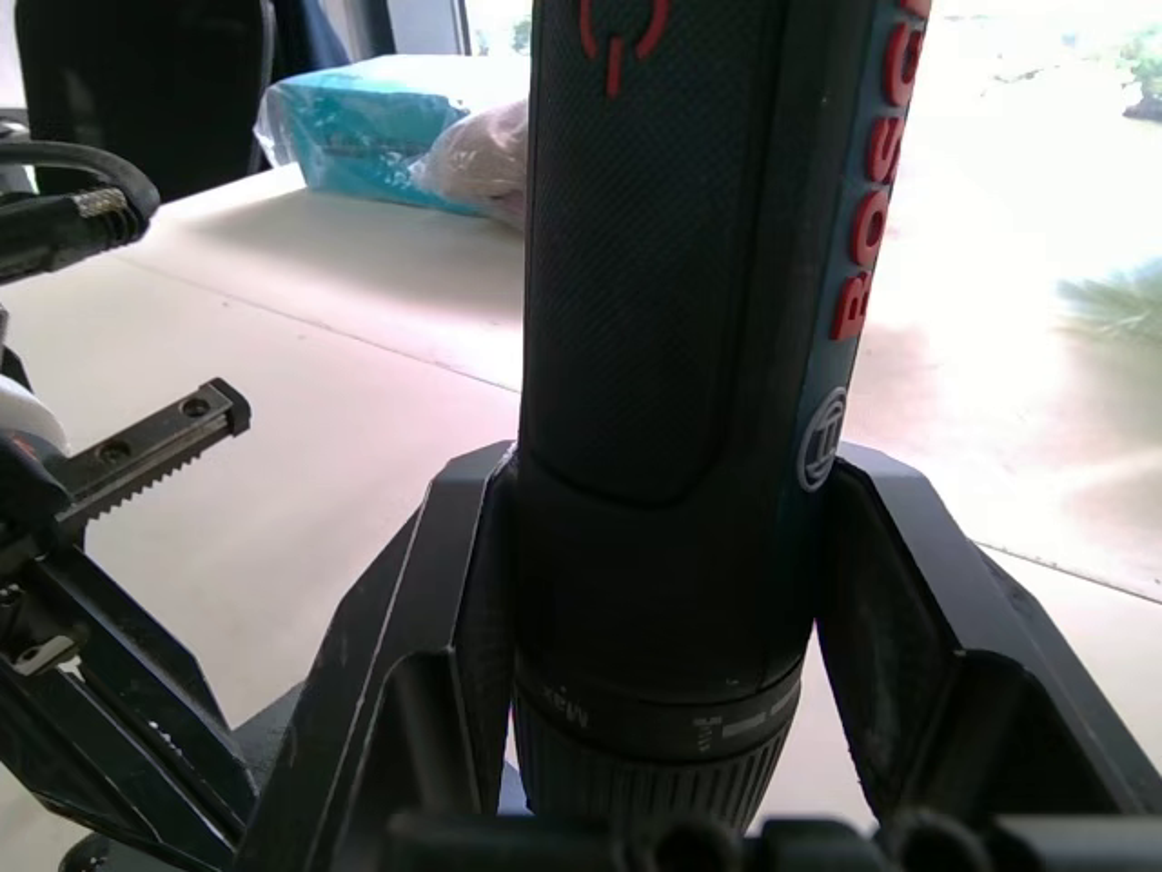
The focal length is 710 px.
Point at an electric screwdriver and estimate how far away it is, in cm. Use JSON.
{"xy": [716, 144], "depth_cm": 5.6}
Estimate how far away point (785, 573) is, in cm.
7.3
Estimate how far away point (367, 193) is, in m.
0.593
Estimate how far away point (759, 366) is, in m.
0.062
